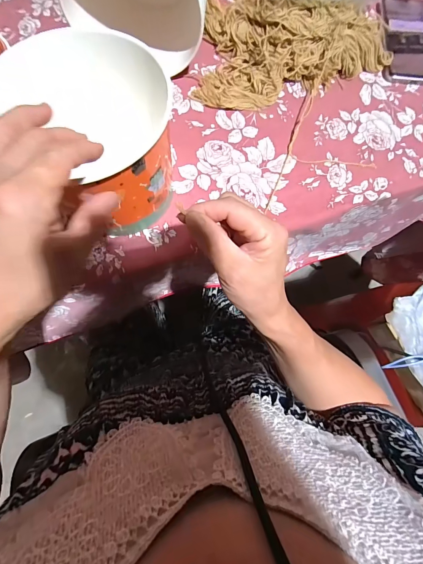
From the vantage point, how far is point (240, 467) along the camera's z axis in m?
0.203

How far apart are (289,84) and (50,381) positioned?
3.750 feet

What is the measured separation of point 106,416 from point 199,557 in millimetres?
130

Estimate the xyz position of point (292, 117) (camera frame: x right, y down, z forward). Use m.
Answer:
(0.113, -0.231, 0.404)

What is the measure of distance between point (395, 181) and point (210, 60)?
1.048ft

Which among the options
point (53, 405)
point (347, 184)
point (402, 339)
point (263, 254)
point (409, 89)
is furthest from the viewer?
point (53, 405)

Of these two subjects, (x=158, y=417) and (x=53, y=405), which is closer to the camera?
(x=158, y=417)

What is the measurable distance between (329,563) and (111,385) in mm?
433

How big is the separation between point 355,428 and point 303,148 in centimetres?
33.6

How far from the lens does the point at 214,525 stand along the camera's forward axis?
0.167 m

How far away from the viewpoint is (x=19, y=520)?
181 mm

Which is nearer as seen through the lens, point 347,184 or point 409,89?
point 347,184

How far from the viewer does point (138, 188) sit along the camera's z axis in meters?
0.278

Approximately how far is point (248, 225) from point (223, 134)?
0.764 ft

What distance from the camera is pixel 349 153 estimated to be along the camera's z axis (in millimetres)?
388

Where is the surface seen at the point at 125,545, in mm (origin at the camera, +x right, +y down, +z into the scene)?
(-44, 135, 158)

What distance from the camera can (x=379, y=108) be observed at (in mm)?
408

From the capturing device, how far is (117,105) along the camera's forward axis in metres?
0.248

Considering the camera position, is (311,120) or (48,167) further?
(311,120)

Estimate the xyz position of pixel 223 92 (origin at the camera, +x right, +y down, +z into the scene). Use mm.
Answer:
(17, -262, 400)

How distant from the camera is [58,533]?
167 mm

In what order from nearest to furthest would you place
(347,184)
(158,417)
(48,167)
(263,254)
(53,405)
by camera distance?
(48,167)
(263,254)
(158,417)
(347,184)
(53,405)

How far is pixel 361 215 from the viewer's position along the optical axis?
0.421 meters
